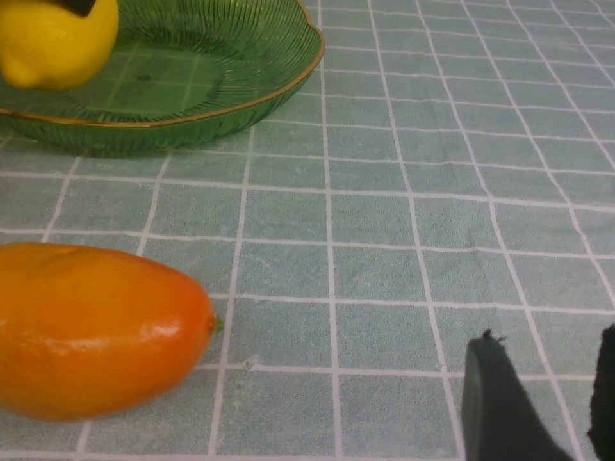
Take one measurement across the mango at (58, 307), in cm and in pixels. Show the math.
Real size: about 6.2 cm
Edge pixels: (51, 420), (63, 245)
Size in pixels = sqrt((63 - 51)^2 + (420 - 245)^2) = 175 px
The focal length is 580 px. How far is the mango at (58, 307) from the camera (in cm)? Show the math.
Depth = focal length * real size / size in pixels = 580 * 6.2 / 175 = 20.5 cm
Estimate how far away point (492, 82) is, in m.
0.45
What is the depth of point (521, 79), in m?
0.46
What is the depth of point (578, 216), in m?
0.34
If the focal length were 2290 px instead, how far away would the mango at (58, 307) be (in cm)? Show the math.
Depth = focal length * real size / size in pixels = 2290 * 6.2 / 175 = 81.1 cm
